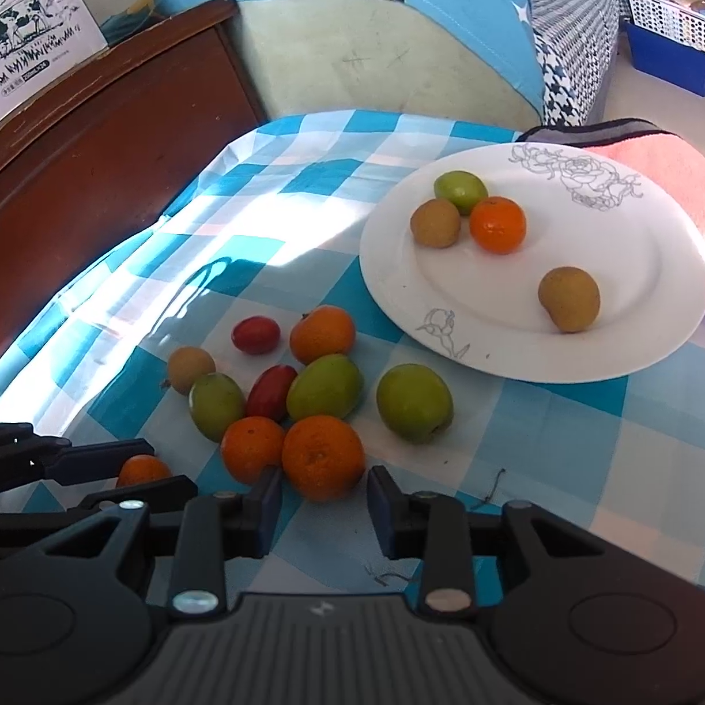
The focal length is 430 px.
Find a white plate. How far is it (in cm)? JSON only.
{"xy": [469, 303], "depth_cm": 20.1}
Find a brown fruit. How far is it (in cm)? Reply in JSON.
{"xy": [568, 293], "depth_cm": 16.0}
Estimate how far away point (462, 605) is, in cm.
5.5
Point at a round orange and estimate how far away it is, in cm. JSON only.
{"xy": [251, 444], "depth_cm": 17.4}
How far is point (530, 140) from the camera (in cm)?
27.8
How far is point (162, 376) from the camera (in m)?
0.251
